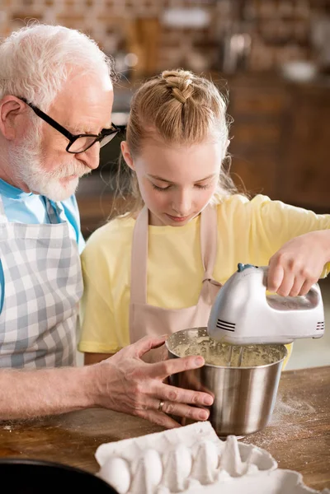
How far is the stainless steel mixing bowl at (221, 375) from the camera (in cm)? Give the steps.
Endpoints: (167, 353), (286, 353)
Real size ≈ 18.3 cm
Size in pixels = 286 − 167 = 119 px
Focal length ≈ 1150 px
Depth = focal length × real size / size in pixels = 1150 × 18.3 / 119 = 176.8 cm
